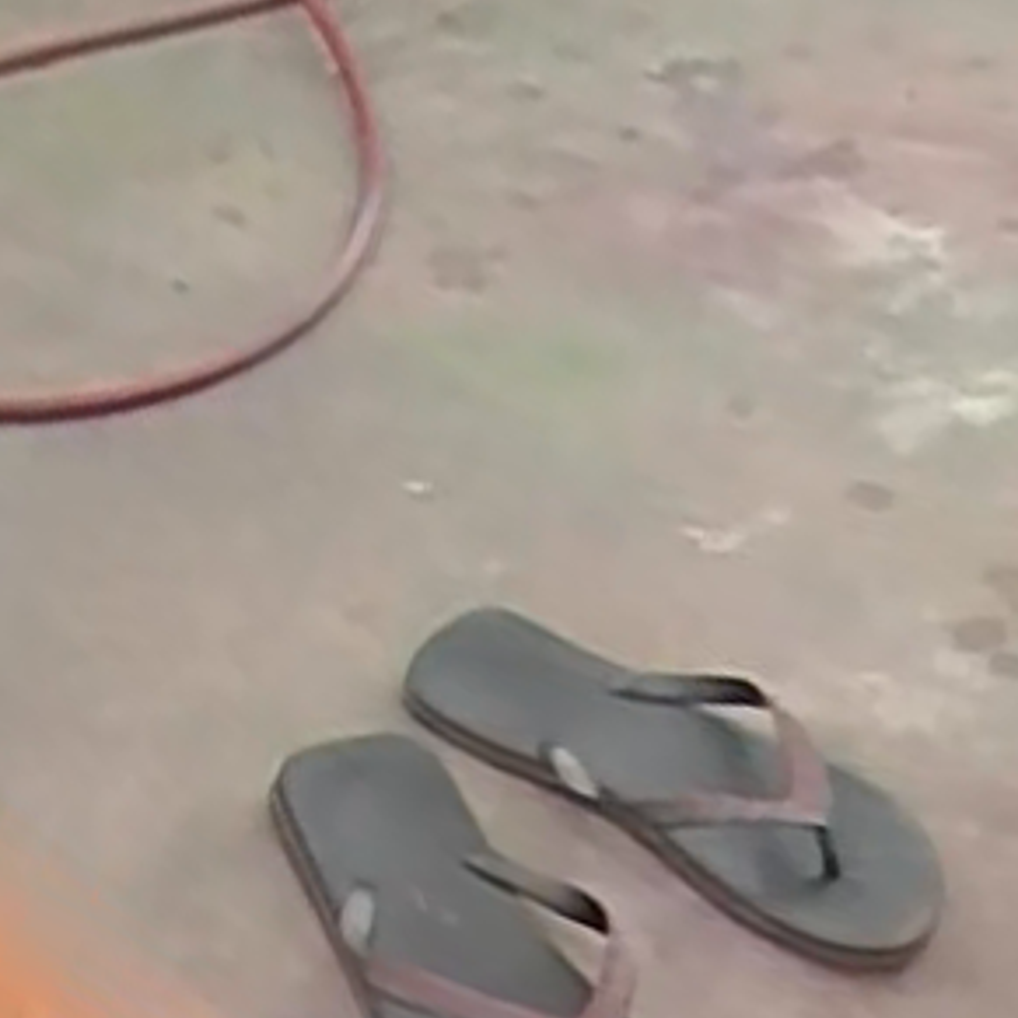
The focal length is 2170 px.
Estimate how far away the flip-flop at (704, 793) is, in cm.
98.4
